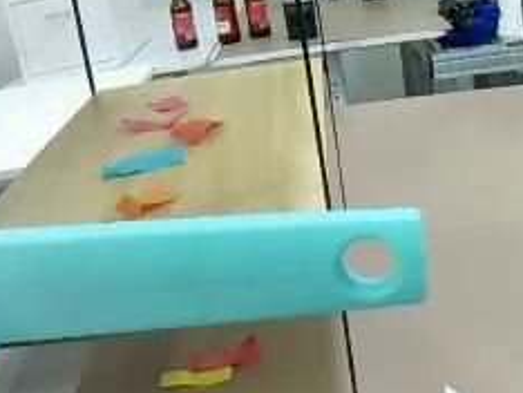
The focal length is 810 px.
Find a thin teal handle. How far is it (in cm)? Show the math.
Location: (10, 286)
Endpoints: (155, 222), (162, 327)
Size in pixels = √((162 − 155)² + (327 − 222)²) = 105 px
Actual size ≈ 2.8 cm
Distance from the camera = focal length × actual size / size in pixels = 810 × 2.8 / 105 = 21.6 cm
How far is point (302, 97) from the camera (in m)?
0.566
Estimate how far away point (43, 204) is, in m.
0.438
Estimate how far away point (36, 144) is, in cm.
120.9
